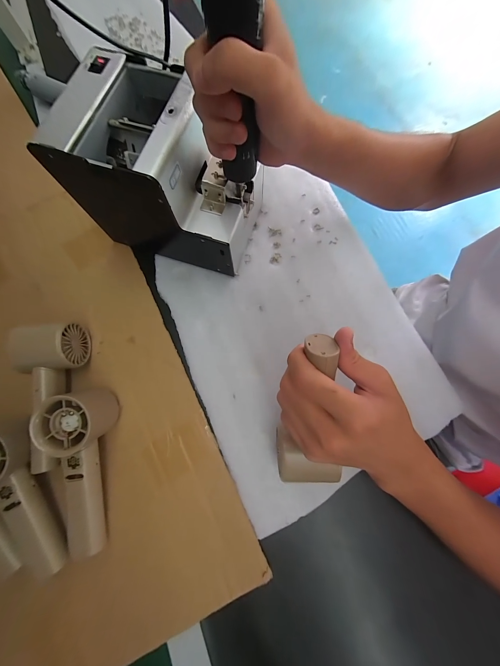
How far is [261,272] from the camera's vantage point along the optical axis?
1.087 feet

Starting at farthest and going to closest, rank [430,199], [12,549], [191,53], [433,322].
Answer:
[433,322]
[430,199]
[12,549]
[191,53]

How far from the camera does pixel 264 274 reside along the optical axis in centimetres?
33.0

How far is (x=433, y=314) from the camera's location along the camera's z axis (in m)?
0.381

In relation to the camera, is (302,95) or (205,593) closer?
(302,95)

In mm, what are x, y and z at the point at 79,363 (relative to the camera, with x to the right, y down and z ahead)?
(-196, 35, 280)

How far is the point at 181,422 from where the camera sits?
288 mm

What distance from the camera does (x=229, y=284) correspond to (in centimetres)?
32.6

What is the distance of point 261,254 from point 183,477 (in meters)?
0.293

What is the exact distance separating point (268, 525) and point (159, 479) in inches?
5.02

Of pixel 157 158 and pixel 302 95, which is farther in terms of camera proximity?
pixel 157 158

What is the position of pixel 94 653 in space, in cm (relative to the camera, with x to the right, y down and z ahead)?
(-15.5, 31.8, 24.2)

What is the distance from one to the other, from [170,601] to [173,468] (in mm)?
119

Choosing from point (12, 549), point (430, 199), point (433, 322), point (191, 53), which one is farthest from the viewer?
point (433, 322)

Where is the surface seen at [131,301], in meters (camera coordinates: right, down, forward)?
(-0.157, -0.041, 0.323)

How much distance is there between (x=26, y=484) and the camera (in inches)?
9.67

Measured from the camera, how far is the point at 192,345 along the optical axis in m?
0.305

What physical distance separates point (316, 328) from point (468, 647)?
444 millimetres

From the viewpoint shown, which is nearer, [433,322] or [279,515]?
[279,515]

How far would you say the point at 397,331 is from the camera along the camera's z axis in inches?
11.93

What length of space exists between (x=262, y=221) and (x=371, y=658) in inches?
21.84

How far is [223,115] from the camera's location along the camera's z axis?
0.181m

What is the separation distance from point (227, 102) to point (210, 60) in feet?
0.073
